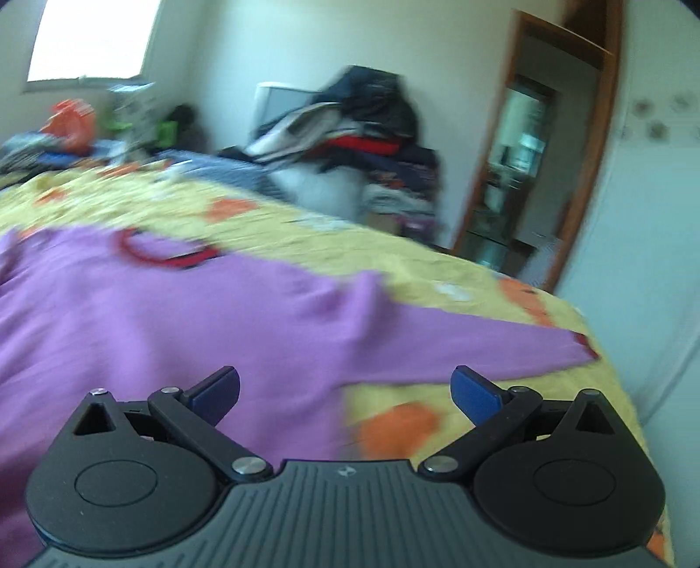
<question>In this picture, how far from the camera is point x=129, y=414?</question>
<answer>7.4 cm, roughly.</answer>
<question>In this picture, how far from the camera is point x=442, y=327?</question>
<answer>38.4 cm, roughly.</answer>
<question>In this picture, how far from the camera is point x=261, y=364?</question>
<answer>26.4 cm, roughly.</answer>
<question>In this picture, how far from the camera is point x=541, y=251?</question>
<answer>159.6 cm, roughly.</answer>
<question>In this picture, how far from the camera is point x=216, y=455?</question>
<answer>5.9 cm, roughly.</answer>
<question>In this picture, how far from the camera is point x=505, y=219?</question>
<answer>353.9 cm, roughly.</answer>
